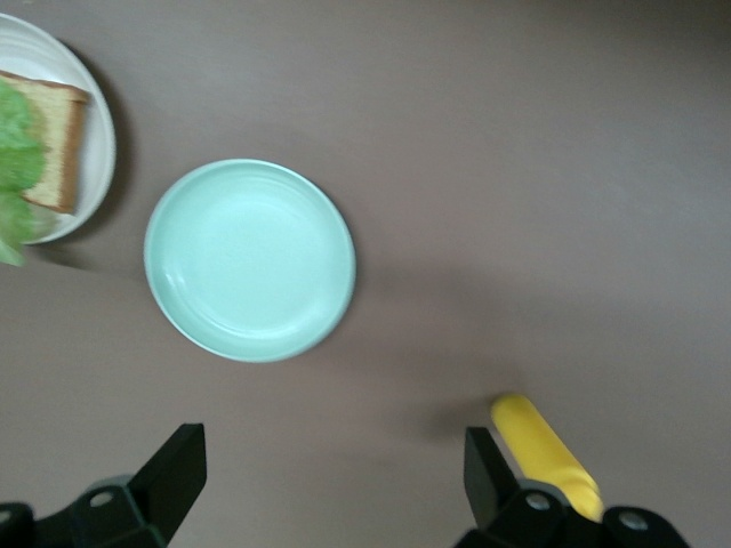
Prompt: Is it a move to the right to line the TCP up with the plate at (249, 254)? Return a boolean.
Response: False

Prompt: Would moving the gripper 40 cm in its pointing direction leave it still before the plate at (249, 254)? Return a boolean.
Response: False

